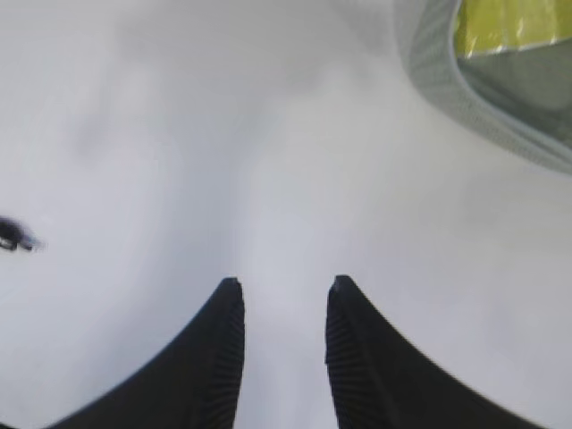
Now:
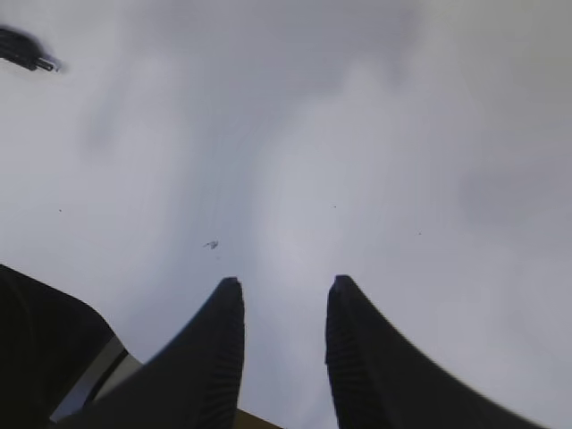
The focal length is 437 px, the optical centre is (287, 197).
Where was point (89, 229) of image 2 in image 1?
[61, 405]
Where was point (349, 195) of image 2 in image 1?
[300, 360]
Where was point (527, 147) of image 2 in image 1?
[451, 311]
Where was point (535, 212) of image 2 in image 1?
[465, 365]
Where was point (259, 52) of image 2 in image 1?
[214, 244]
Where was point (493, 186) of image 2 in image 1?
[426, 345]
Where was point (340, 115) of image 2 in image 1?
[287, 292]
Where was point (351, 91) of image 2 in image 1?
[296, 272]
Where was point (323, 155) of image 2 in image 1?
[275, 327]
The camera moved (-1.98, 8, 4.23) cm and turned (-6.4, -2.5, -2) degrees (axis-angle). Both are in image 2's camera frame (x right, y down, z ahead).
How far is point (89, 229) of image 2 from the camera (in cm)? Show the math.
In image 1: (61, 405)
Lens distortion: small
Without the rotation = (61, 405) rotated by (6.4, 2.5, 2) degrees = (88, 337)
Shift in y = 337 − 229 = 108 px
Pixels from centre = 337 − 197 = 140 px
Depth = (focal length × move down − pixels from centre × move ahead) ÷ shift = (437 × 8 − 140 × 4.23) ÷ 108 = (3496 − 592.2) ÷ 108 = 2903.8 ÷ 108 = 26.9 cm
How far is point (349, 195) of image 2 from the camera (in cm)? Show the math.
In image 1: (300, 360)
Lens distortion: small
Without the rotation = (300, 360) rotated by (6.4, 2.5, 2) degrees = (314, 307)
Shift in y = 307 − 195 = 112 px
Pixels from centre = 307 − 197 = 110 px
Depth = (focal length × move down − pixels from centre × move ahead) ÷ shift = (437 × 8 − 110 × 4.23) ÷ 112 = (3496 − 465.3) ÷ 112 = 3030.7 ÷ 112 = 27.1 cm
